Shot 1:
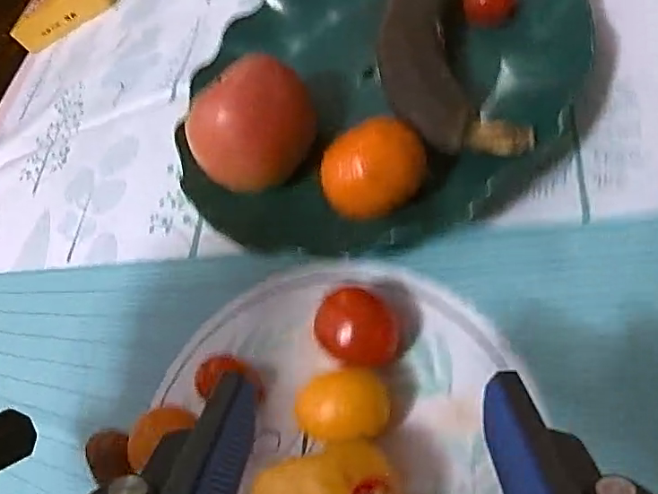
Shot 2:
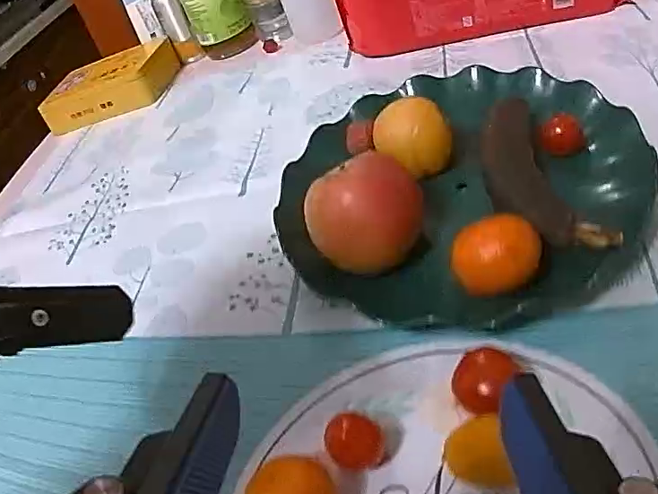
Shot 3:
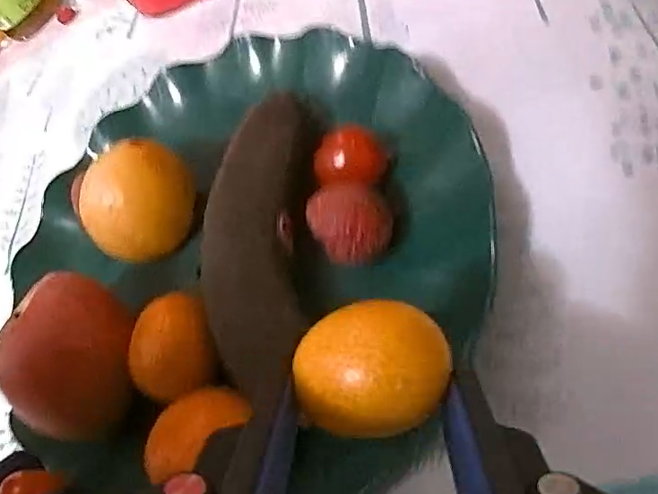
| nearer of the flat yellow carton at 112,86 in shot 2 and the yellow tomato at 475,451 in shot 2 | the yellow tomato |
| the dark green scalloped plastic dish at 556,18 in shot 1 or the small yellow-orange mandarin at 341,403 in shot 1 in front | the small yellow-orange mandarin |
